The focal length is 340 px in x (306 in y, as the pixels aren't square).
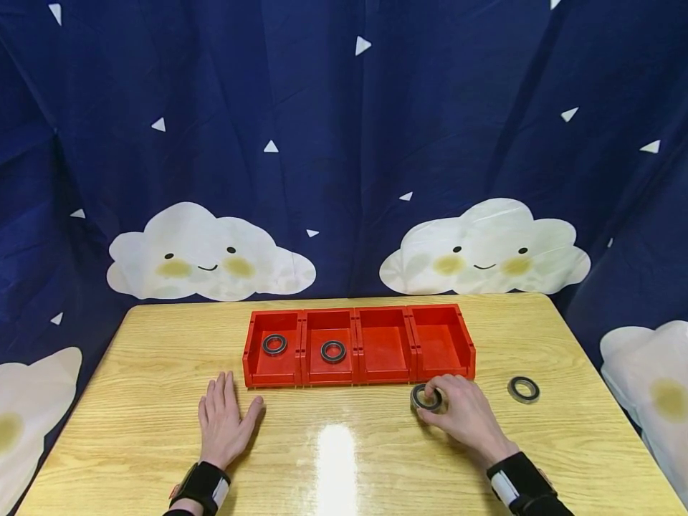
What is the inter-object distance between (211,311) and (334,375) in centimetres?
33.9

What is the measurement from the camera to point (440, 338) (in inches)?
28.79

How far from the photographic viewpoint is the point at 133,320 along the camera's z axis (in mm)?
781

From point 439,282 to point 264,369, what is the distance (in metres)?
0.436

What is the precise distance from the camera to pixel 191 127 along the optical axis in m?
0.514

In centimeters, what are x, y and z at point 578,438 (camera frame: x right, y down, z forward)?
(39.1, 33.5, 58.8)

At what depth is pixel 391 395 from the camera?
63.7 cm

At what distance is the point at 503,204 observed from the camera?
0.640m

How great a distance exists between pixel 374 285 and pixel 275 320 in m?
0.236

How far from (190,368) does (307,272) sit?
0.323 metres

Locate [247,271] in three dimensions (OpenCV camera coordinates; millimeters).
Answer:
(-215, 34, 753)

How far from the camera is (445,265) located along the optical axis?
2.462 feet

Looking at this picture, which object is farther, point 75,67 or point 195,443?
point 195,443

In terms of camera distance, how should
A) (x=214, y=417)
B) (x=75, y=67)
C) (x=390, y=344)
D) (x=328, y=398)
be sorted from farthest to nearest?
1. (x=390, y=344)
2. (x=328, y=398)
3. (x=214, y=417)
4. (x=75, y=67)

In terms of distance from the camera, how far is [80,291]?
2.007 ft

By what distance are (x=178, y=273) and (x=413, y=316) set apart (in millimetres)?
515

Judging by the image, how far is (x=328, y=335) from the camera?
71.8 centimetres

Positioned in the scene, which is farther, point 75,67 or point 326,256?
point 326,256

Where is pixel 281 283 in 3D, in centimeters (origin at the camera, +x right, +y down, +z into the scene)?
(-14.3, 6.5, 77.6)

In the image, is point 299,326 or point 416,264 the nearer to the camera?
point 299,326

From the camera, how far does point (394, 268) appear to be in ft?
2.475

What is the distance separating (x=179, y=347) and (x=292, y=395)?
0.275m

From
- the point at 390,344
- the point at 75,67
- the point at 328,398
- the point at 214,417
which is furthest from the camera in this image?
the point at 390,344
